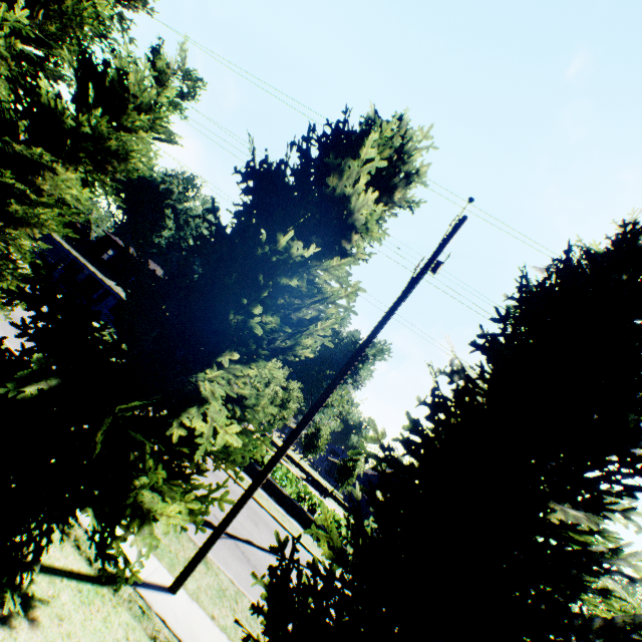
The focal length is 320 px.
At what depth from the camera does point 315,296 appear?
18.0ft

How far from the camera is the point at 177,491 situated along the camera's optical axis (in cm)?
448

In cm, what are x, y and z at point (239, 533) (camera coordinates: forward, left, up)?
(1168, 297, -772)

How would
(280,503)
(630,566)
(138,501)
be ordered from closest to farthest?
1. (630,566)
2. (138,501)
3. (280,503)

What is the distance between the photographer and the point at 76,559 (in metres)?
5.54

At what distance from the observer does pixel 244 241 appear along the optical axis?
197 inches

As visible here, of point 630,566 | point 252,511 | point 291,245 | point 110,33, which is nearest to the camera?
point 630,566

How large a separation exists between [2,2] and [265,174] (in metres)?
10.3

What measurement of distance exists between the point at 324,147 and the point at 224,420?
217 inches

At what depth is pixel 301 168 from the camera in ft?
20.2

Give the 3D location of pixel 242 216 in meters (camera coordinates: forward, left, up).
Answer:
(6.63, 1.63, 2.16)

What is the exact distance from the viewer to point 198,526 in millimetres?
4730

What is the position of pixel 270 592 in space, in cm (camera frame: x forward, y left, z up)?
(425, 67, -359)

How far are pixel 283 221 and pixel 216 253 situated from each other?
1.24 meters

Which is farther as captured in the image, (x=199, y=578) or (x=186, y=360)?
(x=199, y=578)

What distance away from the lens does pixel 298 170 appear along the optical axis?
20.1 feet

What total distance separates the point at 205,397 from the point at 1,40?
35.3 ft

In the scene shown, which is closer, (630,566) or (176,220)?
(630,566)

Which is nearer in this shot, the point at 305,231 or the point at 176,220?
the point at 305,231

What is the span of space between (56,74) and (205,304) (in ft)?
36.7

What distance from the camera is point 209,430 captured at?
4.39m

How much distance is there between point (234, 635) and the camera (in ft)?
21.8

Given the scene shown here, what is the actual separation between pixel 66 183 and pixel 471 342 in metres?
9.05
